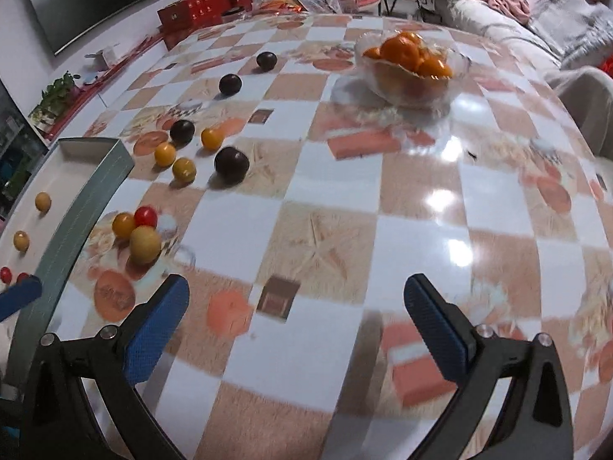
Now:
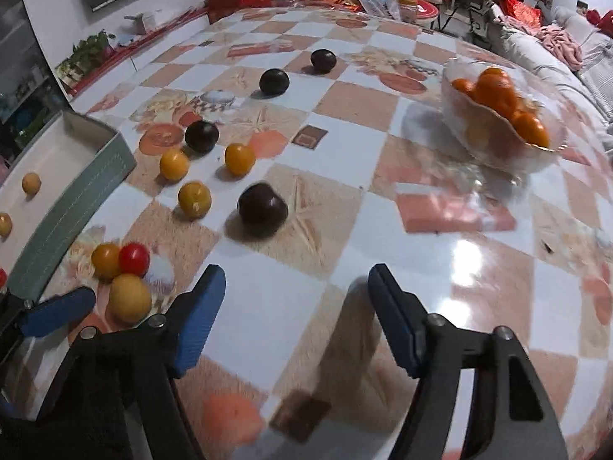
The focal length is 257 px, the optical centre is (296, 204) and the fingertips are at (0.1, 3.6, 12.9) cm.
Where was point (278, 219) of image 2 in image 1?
[243, 168]
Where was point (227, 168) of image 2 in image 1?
[204, 147]
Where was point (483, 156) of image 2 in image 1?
[398, 100]
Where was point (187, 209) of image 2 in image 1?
[180, 177]
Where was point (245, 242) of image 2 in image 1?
[223, 189]
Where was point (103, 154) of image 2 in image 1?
[107, 159]
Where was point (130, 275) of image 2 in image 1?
[145, 226]
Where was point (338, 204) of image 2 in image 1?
[284, 152]
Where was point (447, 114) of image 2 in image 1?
[364, 78]
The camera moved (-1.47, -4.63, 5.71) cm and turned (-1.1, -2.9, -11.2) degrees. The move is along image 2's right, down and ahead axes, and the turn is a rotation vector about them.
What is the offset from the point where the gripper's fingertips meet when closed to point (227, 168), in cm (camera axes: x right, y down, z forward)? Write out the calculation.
In image 1: (204, 147)
Lens distortion: too large to triangulate
Depth ≈ 16.4 cm
Right of the camera = (x − centre x) × depth / focal length = (227 − 296) × 16.4 / 257 = -4.4 cm
Down from the camera = (y − centre y) × depth / focal length = (168 − 204) × 16.4 / 257 = -2.3 cm
From the fingertips = (right, down, depth) − fingertips = (-4.4, -2.3, 16.4) − (0.1, 3.6, 12.9) = (-4.5, -5.9, 3.5) cm
Is that point where the fingertips would close? no
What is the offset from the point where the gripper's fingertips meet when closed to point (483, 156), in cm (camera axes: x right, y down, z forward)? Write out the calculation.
In image 1: (398, 100)
Lens distortion: too large to triangulate
Depth ≈ 15.2 cm
Right of the camera ≈ 14.0 cm
Down from the camera ≈ -3.6 cm
From the fingertips = (right, down, depth) − fingertips = (14.0, -3.6, 15.2) − (0.1, 3.6, 12.9) = (13.9, -7.2, 2.3) cm
Is that point where the fingertips would close? no
